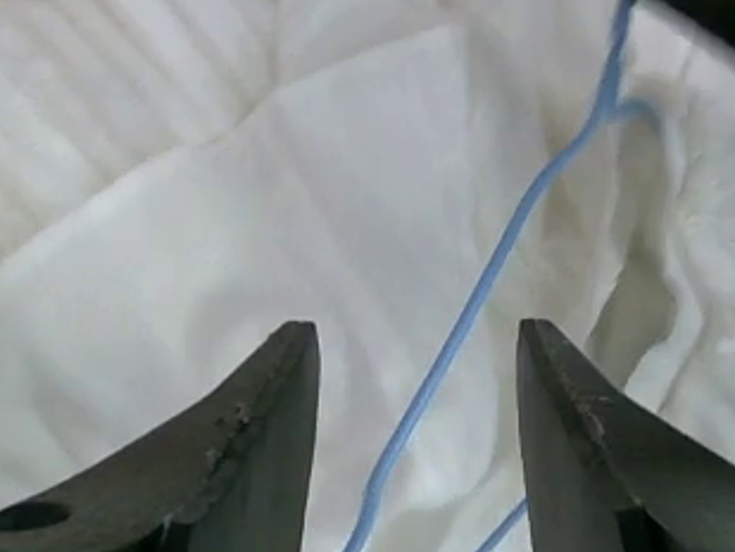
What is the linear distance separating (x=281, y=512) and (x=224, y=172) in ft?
0.692

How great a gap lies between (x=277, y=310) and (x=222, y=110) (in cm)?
8.0

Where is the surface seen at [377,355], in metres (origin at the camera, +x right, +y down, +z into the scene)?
(0.003, 0.026, 0.308)

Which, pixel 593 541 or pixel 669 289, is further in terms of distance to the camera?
pixel 669 289

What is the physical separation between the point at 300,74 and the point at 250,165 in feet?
0.156

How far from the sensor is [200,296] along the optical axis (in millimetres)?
297

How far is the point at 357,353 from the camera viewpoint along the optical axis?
306 millimetres

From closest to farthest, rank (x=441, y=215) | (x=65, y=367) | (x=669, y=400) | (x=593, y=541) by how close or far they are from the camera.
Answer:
(x=593, y=541) → (x=65, y=367) → (x=441, y=215) → (x=669, y=400)

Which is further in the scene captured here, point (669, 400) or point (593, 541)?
point (669, 400)

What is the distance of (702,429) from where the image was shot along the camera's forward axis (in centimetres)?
38.6

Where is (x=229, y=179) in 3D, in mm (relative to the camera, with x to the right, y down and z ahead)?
(-46, -32, 308)

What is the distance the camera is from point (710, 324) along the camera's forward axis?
36.5 cm

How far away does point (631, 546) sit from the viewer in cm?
6.9

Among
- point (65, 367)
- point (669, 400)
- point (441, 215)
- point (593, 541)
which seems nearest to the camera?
point (593, 541)

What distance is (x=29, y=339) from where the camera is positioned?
0.282 metres

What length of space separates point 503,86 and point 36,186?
171 mm

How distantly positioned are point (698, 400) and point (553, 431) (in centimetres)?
29.9

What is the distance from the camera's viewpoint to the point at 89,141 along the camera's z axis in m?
0.314

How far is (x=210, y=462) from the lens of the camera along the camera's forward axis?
90 mm

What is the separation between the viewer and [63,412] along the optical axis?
11.50 inches

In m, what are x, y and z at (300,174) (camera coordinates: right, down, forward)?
(-0.023, -0.035, 0.313)

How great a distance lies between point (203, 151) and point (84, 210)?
0.043m
